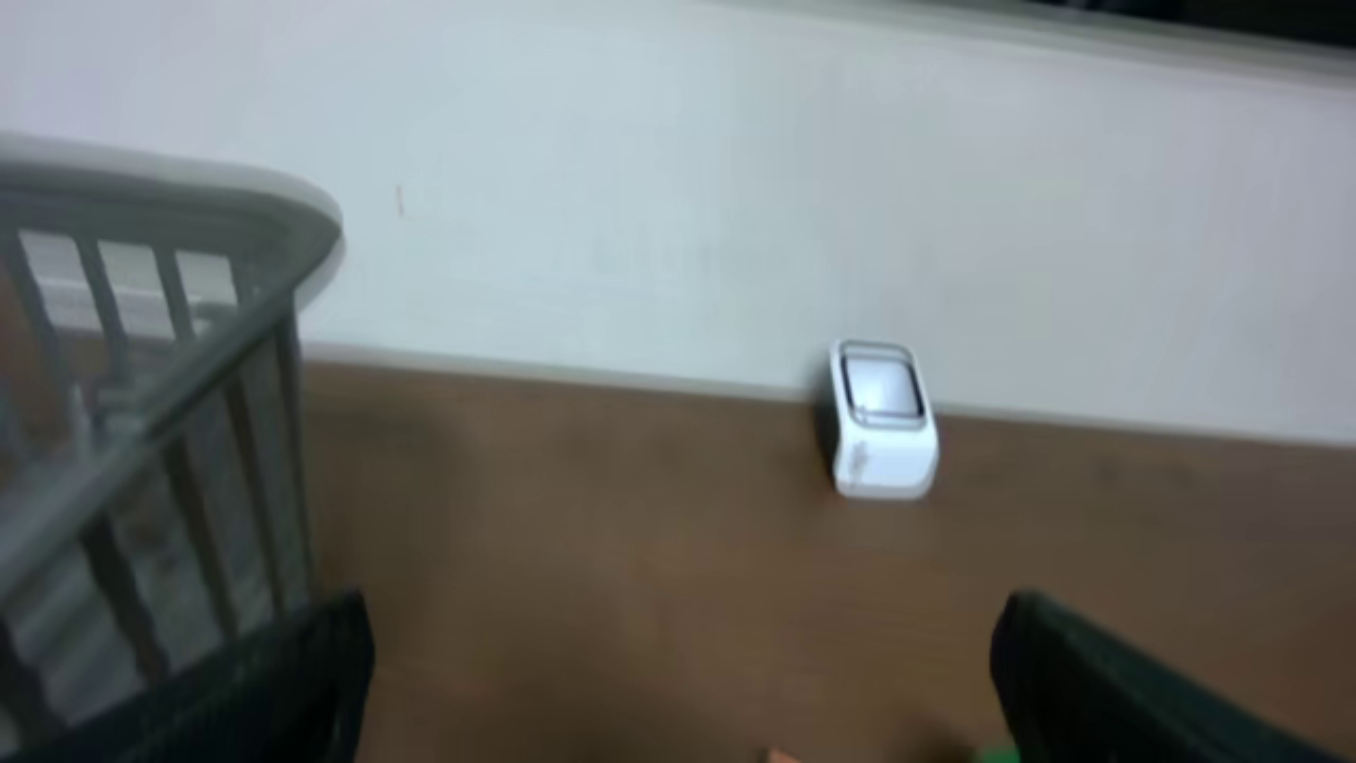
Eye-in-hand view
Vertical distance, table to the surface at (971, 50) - 335 millimetres
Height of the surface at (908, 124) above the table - 275 millimetres
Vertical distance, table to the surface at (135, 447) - 269 millimetres
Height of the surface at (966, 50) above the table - 335 millimetres
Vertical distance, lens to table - 407 millimetres
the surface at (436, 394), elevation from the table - 0 millimetres
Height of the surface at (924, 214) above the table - 203 millimetres
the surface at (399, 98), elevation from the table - 243 millimetres
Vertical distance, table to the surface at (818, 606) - 0 millimetres
